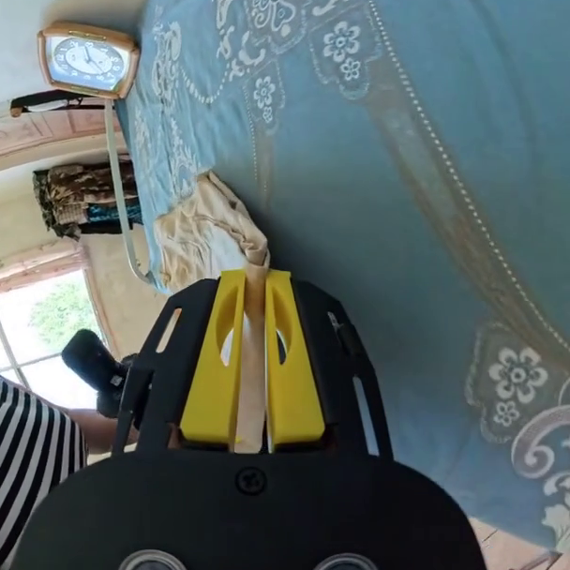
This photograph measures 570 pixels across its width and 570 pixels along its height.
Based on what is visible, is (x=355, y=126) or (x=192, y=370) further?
(x=355, y=126)

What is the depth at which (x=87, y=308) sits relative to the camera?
242.1cm

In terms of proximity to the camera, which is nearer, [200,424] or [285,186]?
[200,424]

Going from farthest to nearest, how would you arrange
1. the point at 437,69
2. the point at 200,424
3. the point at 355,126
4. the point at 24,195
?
1. the point at 24,195
2. the point at 355,126
3. the point at 437,69
4. the point at 200,424

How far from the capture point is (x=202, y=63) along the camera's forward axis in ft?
0.897

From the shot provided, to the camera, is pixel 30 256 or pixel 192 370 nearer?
pixel 192 370

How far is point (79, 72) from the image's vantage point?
1.656 ft

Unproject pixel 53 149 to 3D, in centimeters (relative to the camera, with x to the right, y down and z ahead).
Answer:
(-157.9, -94.6, 123.4)

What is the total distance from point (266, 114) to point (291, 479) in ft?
0.844

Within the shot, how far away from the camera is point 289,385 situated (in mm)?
72

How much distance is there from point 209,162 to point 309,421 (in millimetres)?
359

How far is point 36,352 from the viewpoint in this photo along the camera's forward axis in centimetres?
214.8

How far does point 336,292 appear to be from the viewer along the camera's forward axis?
21.2 cm

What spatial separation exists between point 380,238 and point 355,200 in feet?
0.101

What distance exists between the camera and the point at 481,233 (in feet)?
0.369

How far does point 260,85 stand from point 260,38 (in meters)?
0.049

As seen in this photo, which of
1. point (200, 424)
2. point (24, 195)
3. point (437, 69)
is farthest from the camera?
point (24, 195)

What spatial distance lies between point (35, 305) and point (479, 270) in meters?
3.400

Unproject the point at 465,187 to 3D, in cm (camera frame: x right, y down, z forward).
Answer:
(9.2, -4.8, 11.2)

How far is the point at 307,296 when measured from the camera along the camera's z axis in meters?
0.103

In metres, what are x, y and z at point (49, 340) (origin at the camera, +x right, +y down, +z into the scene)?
(-2.662, 0.671, 2.225)

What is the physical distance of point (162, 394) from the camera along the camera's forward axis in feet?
0.210

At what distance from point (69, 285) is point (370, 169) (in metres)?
3.142
